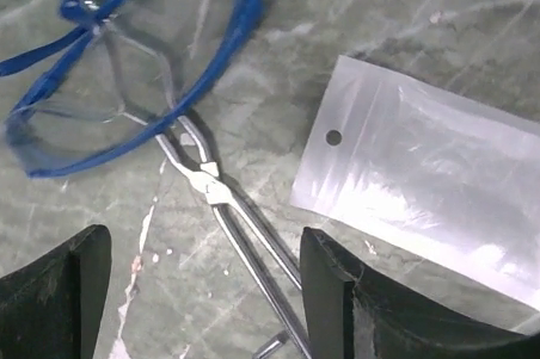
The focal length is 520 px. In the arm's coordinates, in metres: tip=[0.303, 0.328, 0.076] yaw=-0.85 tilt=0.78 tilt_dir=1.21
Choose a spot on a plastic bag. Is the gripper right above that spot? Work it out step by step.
Plastic bag: pixel (473, 185)
Going straight down, the gripper lands at: (281, 192)
Offset right in the image ~ 0.070 m
Offset up in the image ~ 0.009 m
Image right, in the arm's axes = (cos(yaw), sin(yaw)) = (cos(-0.85), sin(-0.85)) = (0.660, -0.751)
Image up, in the arm's axes = (-sin(yaw), cos(yaw)) = (0.751, 0.660)
Move = offset right * image right + offset up * image up = 0.070 * (0.660, -0.751) + 0.009 * (0.751, 0.660) = (0.053, -0.047) m
New position = tip + move = (0.303, 0.328) + (0.053, -0.047) = (0.356, 0.281) m
Distance to move = sqrt(0.053**2 + (-0.047)**2) = 0.071 m
Lined up (within 0.02 m)? 0.071 >= 0.02, so no
